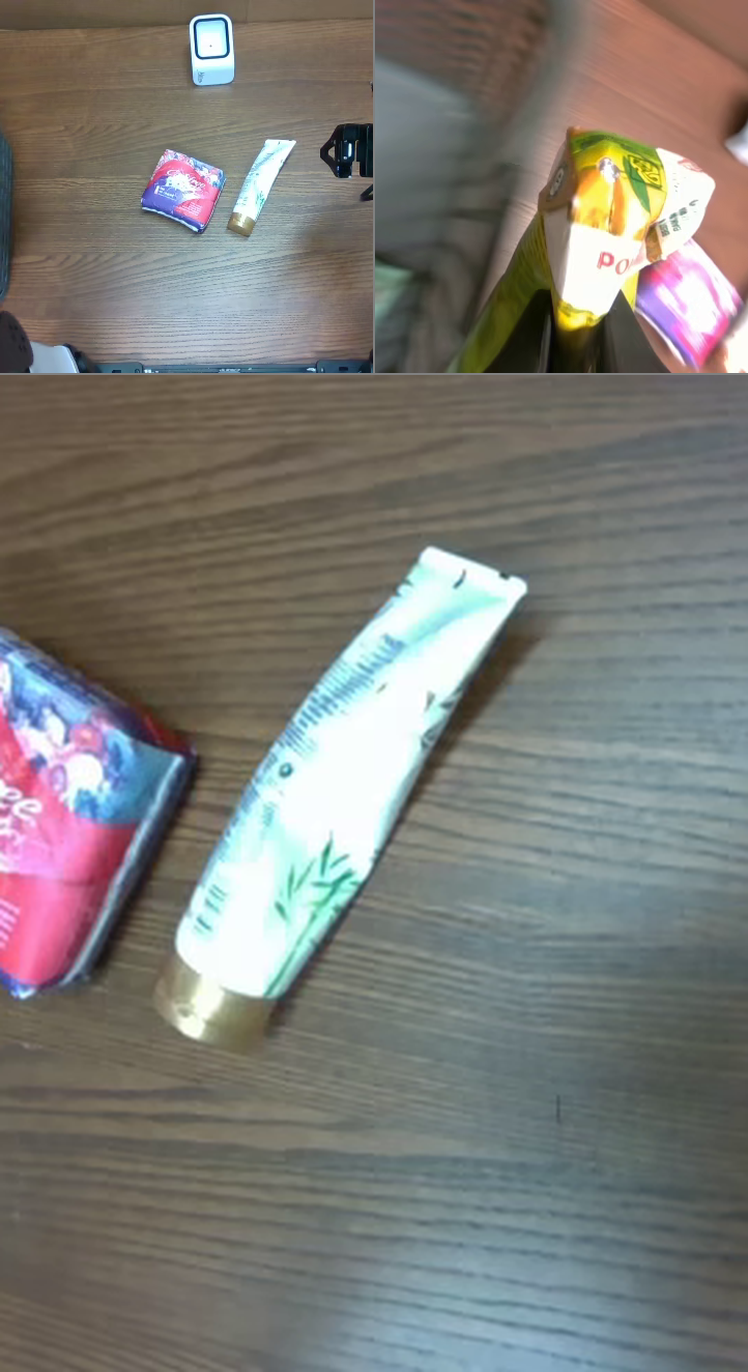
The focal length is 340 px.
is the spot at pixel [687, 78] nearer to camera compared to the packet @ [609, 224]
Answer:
no
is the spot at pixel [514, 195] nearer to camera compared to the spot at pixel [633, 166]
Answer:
no
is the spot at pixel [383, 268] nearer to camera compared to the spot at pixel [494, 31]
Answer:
yes
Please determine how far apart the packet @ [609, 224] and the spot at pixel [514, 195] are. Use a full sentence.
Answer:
The 3D distance between the packet @ [609, 224] and the spot at pixel [514, 195] comes to 397 mm.
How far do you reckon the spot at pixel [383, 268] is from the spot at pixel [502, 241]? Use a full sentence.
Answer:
Taking depth into account, the spot at pixel [383, 268] and the spot at pixel [502, 241] are 141 mm apart.
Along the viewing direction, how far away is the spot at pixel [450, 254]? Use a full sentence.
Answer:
The distance between the lens and the spot at pixel [450, 254] is 428 mm.
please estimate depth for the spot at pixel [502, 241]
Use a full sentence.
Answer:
Relative to the camera, the spot at pixel [502, 241] sits at a depth of 447 mm.
